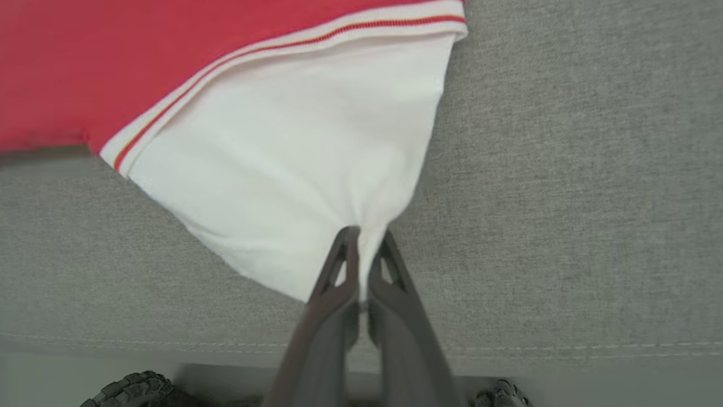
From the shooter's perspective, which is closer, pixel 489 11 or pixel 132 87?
pixel 489 11

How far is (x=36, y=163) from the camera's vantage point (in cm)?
20.9

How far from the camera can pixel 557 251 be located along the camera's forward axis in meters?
0.144

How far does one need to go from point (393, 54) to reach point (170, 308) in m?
0.163

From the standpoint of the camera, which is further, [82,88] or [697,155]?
[82,88]

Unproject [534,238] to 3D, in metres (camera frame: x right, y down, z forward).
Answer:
(0.066, 0.014, 0.146)

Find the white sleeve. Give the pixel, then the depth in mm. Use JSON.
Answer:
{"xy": [295, 153], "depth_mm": 146}

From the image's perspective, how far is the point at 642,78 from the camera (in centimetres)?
13.5

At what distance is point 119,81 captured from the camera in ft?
0.582

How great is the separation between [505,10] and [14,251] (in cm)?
29.5

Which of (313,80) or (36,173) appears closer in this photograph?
(313,80)

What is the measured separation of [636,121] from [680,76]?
0.021 metres

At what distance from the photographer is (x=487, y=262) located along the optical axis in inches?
5.94

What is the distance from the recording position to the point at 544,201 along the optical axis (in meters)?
0.144

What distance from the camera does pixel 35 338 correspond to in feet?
0.723

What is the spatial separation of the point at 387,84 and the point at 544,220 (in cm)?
7.8

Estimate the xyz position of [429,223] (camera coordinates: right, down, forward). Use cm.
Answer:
(2.8, 0.8, 15.5)

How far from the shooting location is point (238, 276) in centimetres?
17.9
